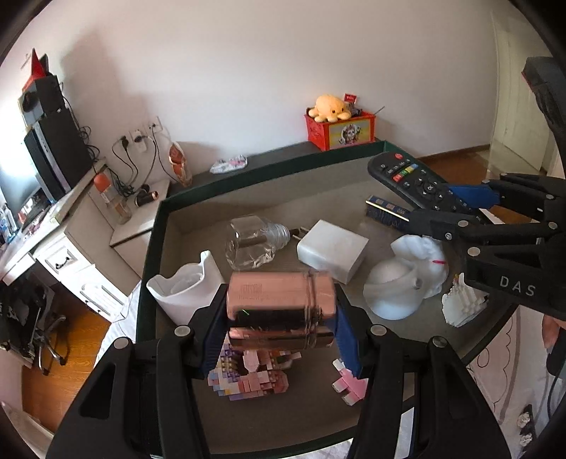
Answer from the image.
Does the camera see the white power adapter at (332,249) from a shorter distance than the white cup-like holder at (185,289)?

No.

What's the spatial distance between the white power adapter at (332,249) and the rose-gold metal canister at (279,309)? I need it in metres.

The distance is about 0.090 metres.

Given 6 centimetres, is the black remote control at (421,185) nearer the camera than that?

No.

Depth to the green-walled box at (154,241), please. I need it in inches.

6.9 inches or so.

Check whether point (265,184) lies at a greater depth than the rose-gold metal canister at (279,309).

Yes.

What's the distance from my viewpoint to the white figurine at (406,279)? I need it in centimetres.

It's 11.2 centimetres away.

